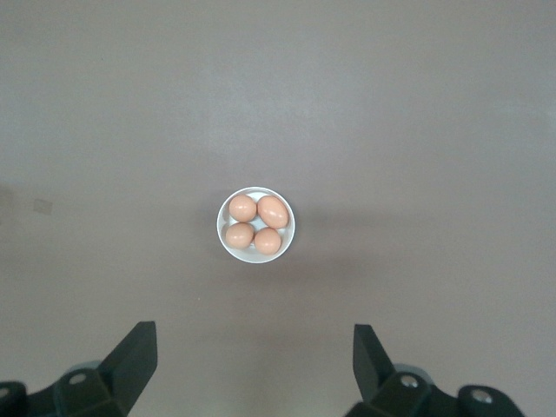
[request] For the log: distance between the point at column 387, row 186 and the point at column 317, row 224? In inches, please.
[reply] 5.1 in
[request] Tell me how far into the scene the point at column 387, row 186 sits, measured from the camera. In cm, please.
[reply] 55.1 cm
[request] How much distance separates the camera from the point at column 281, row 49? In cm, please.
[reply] 51.8 cm
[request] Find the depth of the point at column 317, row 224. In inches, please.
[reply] 22.1 in
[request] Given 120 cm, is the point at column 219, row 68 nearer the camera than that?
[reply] Yes
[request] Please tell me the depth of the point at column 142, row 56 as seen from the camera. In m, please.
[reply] 0.521 m
